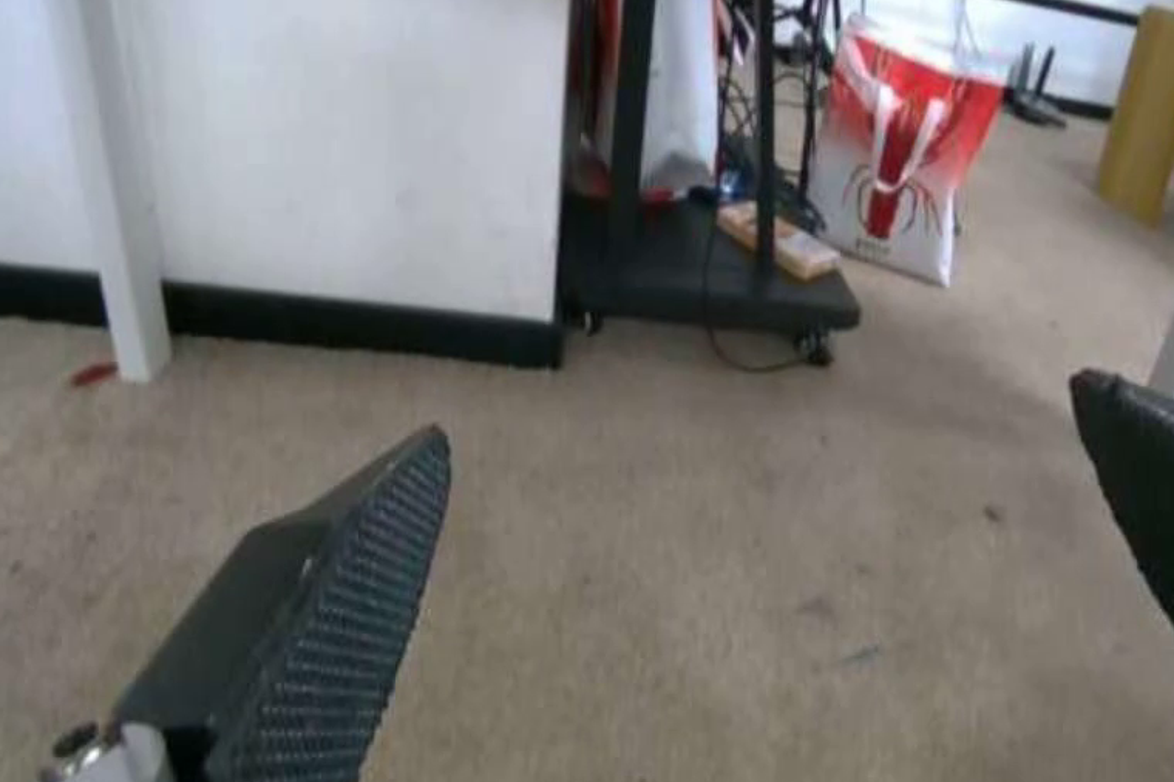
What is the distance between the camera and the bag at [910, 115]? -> 127.2 cm
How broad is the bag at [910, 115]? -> 25.3 cm
